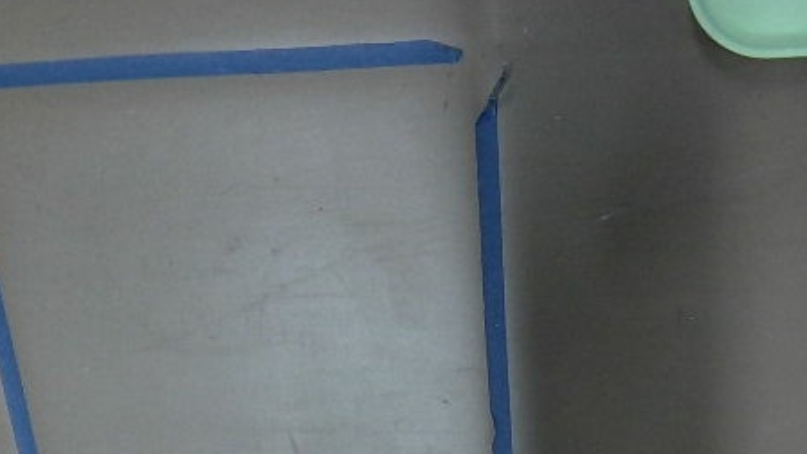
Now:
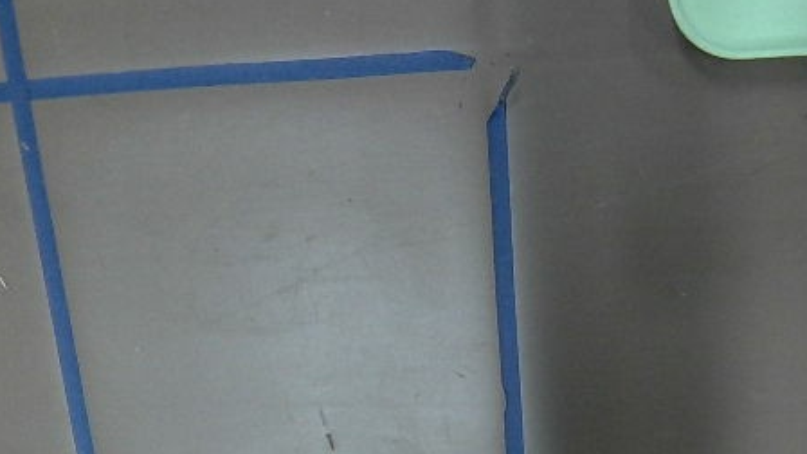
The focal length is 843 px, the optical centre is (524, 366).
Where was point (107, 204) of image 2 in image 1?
[47, 210]
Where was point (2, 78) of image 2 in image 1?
out of view
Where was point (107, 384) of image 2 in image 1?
[55, 406]
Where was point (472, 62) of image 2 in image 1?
[459, 54]
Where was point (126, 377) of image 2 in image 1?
[76, 399]
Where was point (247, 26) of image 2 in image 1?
[200, 9]
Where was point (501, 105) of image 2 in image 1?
[492, 104]
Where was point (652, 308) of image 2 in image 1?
[658, 333]
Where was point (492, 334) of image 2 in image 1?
[480, 358]
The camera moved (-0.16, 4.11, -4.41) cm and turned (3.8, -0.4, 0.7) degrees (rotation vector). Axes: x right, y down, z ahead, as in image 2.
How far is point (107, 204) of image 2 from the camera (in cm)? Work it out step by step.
Match in image 1: (47, 210)
Lens distortion: small
With the camera's turn undone = (47, 210) rotated by (-3.8, 0.4, -0.7) degrees = (58, 273)
Disparity in y = 273 − 204 = 69 px
Pixels from centre = 273 − 366 = -93 px
Depth = (focal length × move down − pixels from centre × move ahead) ÷ disparity = (843 × 4.11 − (-93) × (-4.41)) ÷ 69 = (3464.73 − 410.13) ÷ 69 = 3054.6 ÷ 69 = 44.3 cm
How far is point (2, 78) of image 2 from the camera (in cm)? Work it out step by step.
Match in image 1: out of view, so can't triangulate
Estimated depth ≈ 42.3 cm
